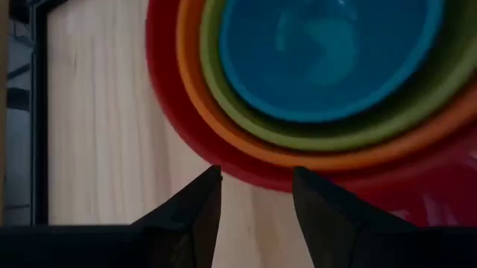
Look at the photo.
shift to point the jaws at the orange bowl at x=459, y=112 (m) = right by 0.100 and up by 0.026
approach-axis distance from the jaw tips to the orange bowl at x=459, y=112 (m) = 0.020
the blue bowl at x=318, y=55 approach depth from the fingertips (m) = 0.121
the green bowl at x=431, y=88 fingertip range (m) = 0.111
the blue bowl at x=318, y=55 left/right of gripper = right
vertical end effector jog to the blue bowl at x=318, y=55 in wrist frame (m) = up by 0.050
